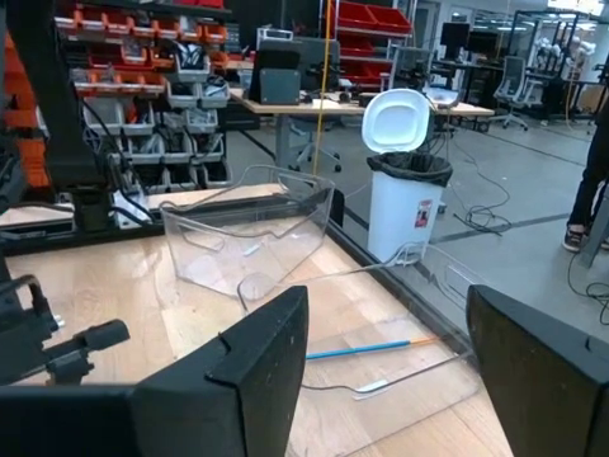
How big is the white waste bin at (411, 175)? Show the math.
Actual size ≈ 51.0 cm
Opposite edges: (410, 154), (410, 243)
Size in pixels = 243 − 154 = 89 px
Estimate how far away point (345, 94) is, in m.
2.785
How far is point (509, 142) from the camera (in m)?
5.329
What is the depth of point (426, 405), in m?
0.425
